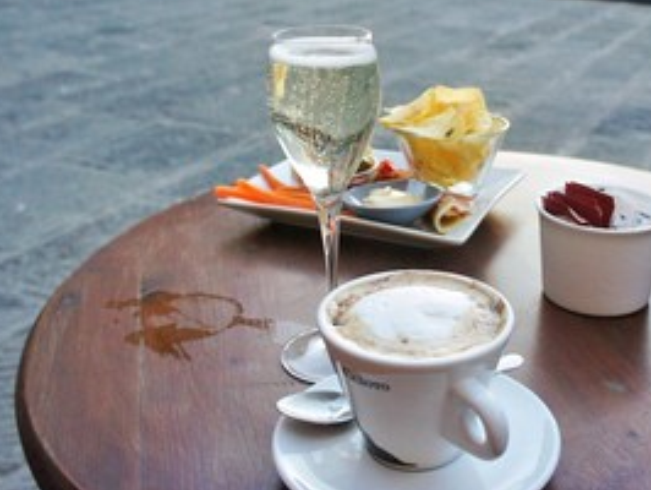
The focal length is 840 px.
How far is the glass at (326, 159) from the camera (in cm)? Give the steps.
Endpoints: (322, 25), (322, 379)
True size: about 20.3 cm
Apparent size = 379 - 25 = 354 px
Depth = focal length * true size / apparent size = 840 * 20.3 / 354 = 48.2 cm
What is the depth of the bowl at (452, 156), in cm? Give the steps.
Endpoints: (399, 142), (510, 124)
True size: about 10.1 cm
Apparent size = sqrt((510 - 399)^2 + (142 - 124)^2) = 112 px
Depth = focal length * true size / apparent size = 840 * 10.1 / 112 = 75.8 cm
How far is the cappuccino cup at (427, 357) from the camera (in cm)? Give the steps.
Endpoints: (417, 269), (417, 470)
True size: about 9.8 cm
Apparent size = 470 - 269 = 201 px
Depth = focal length * true size / apparent size = 840 * 9.8 / 201 = 41.0 cm
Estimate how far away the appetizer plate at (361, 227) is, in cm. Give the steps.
Endpoints: (218, 202), (522, 171)
True size: about 26.6 cm
Apparent size = sqrt((522 - 218)^2 + (202 - 171)^2) = 306 px
Depth = focal length * true size / apparent size = 840 * 26.6 / 306 = 73.0 cm
